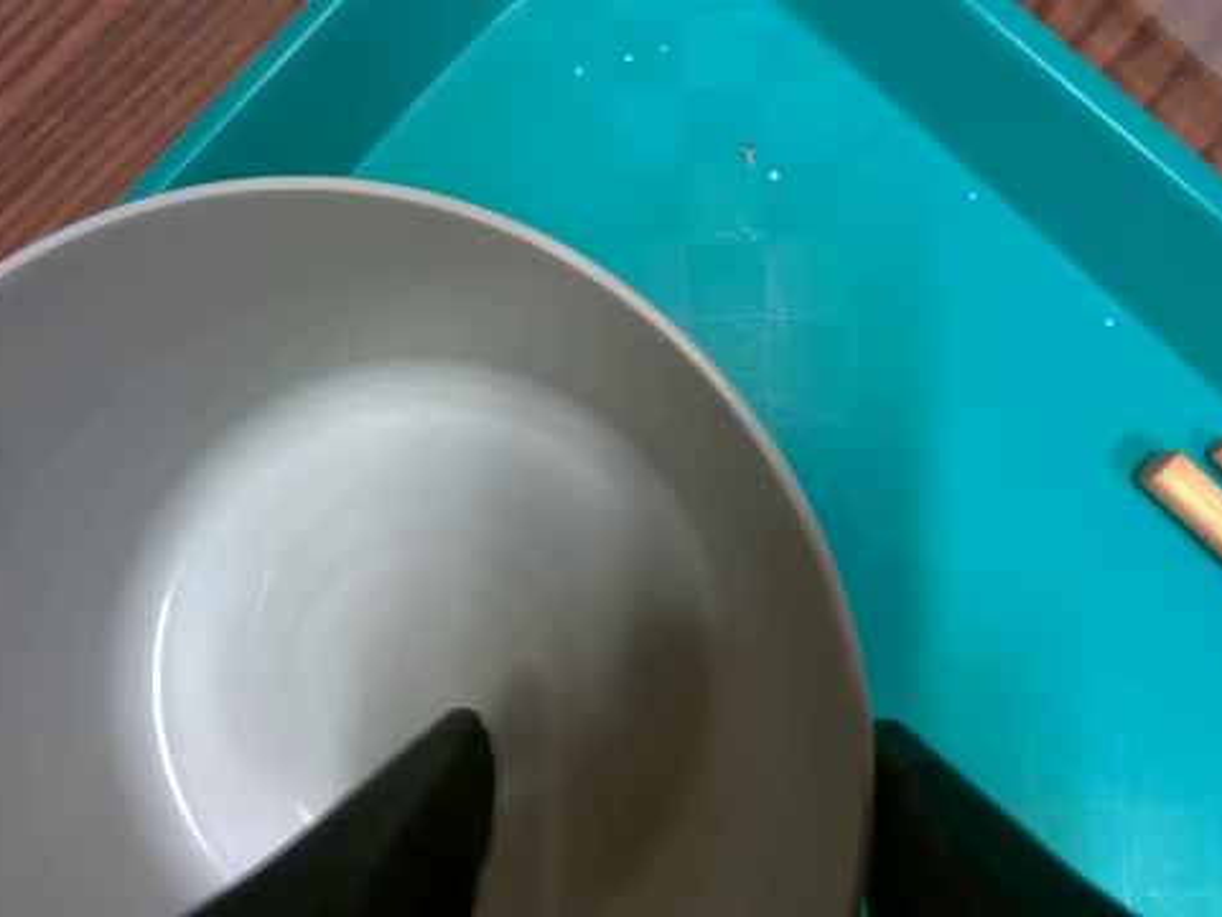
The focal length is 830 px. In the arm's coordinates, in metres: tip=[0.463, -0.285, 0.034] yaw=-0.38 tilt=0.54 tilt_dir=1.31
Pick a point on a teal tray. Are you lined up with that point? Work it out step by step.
Teal tray: at (994, 301)
Where the gripper would land: (680, 717)
Gap right in the picture ≈ 0.048 m
Gap up in the picture ≈ 0.061 m
Picture right, in the arm's axes = (cos(yaw), sin(yaw)) = (cos(-0.38), sin(-0.38)) = (0.929, -0.371)
Picture up, in the arm's axes = (-sin(yaw), cos(yaw)) = (0.371, 0.929)
Move = gap right · picture right + gap up · picture up = 0.048 · (0.929, -0.371) + 0.061 · (0.371, 0.929) = (0.067, 0.039) m
New position = tip + move = (0.463, -0.285) + (0.067, 0.039) = (0.530, -0.246) m
Distance to move = √(0.067² + 0.039²) = 0.078 m
Lined up (within 0.02 m)? 0.078 ≥ 0.02, so no
